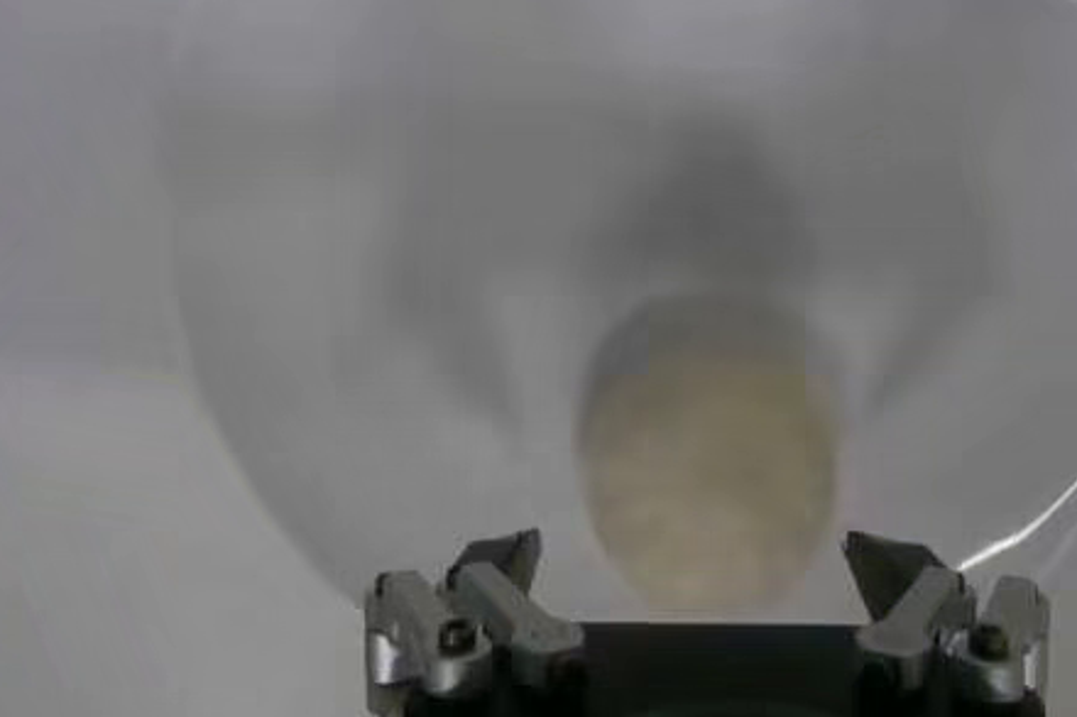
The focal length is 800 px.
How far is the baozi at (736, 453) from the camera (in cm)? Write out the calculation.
Real size ≈ 8.8 cm
Endpoints: (578, 453), (835, 453)
Size in the image = 835 - 578 = 257 px
Distance from the camera = focal length × real size / size in the image = 800 × 8.8 / 257 = 27.4 cm
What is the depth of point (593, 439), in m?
0.26
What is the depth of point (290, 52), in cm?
23.1
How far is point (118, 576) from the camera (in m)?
0.26
